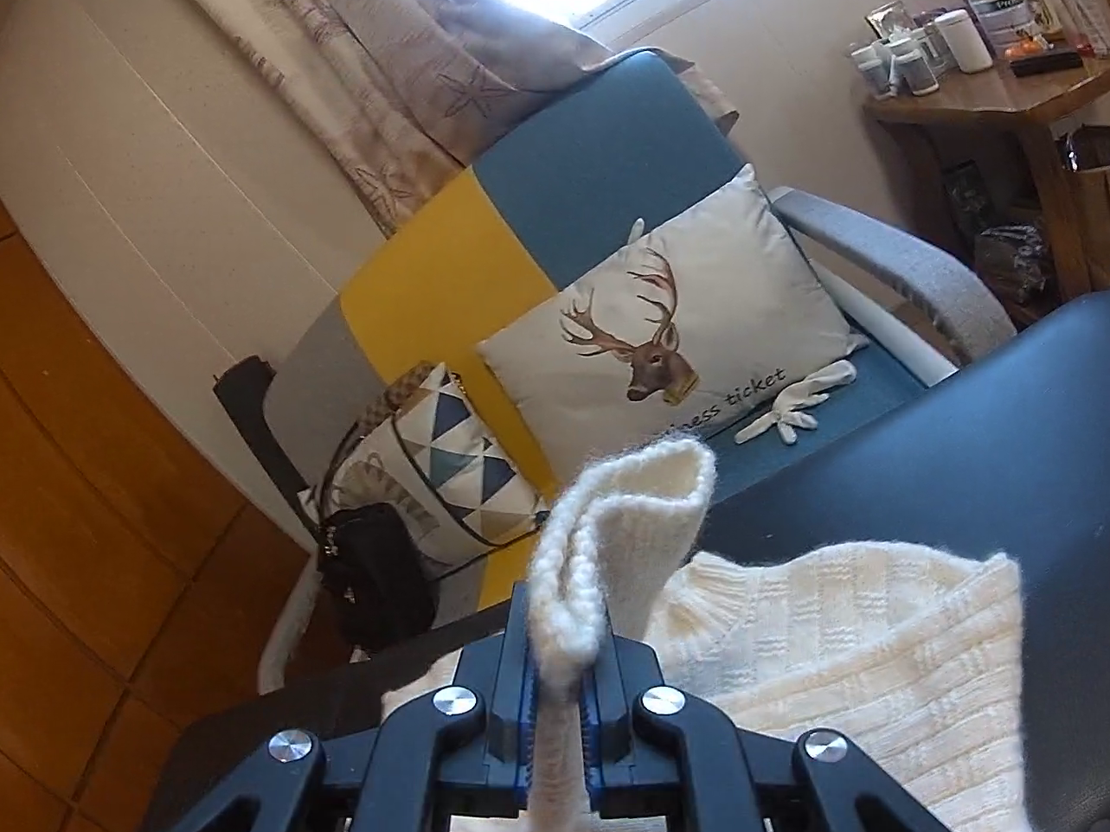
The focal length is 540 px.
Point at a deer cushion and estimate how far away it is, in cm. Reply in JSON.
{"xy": [704, 315], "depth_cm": 67.4}
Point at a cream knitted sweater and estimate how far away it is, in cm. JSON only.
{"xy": [892, 647], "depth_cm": 19.5}
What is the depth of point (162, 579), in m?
1.12
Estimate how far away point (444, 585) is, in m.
0.97
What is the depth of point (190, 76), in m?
0.81
